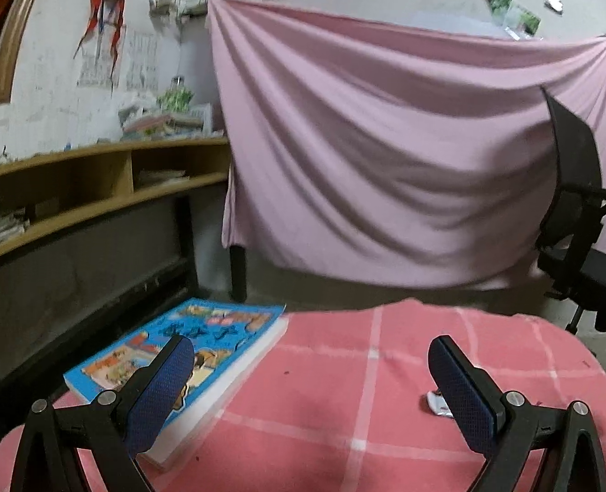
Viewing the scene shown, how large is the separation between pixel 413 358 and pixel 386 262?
743 millimetres

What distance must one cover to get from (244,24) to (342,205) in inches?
31.35

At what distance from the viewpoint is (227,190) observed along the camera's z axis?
1.008m

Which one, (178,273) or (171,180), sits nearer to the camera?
(171,180)

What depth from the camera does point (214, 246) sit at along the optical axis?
48.21 inches

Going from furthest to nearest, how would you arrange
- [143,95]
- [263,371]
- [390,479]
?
[143,95]
[263,371]
[390,479]

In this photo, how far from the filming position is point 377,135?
81.6 centimetres

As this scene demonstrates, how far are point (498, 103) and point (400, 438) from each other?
1022 millimetres

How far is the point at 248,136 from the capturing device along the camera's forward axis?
902mm

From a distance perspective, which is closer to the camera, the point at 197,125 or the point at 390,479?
the point at 390,479

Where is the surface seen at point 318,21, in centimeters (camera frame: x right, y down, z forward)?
(5.0, -79.1, 74.7)

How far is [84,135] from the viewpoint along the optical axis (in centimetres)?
66.2

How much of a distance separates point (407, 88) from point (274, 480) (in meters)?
0.993

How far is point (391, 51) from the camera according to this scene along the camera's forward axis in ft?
2.416

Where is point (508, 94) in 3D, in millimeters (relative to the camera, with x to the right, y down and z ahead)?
(697, -533, 659)

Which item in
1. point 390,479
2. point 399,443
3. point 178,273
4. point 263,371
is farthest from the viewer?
point 178,273

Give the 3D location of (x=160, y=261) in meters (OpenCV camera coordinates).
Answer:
(-0.630, 0.062, 1.122)

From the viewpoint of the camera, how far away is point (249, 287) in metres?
1.227

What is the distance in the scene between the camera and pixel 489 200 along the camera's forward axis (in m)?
0.785

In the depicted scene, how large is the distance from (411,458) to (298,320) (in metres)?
0.192

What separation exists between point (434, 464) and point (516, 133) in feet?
3.353

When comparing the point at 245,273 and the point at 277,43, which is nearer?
the point at 277,43

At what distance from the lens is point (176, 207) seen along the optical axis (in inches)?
46.15
